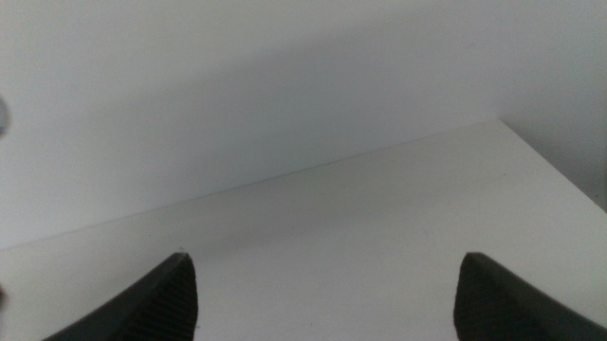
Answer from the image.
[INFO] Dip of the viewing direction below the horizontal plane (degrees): 24
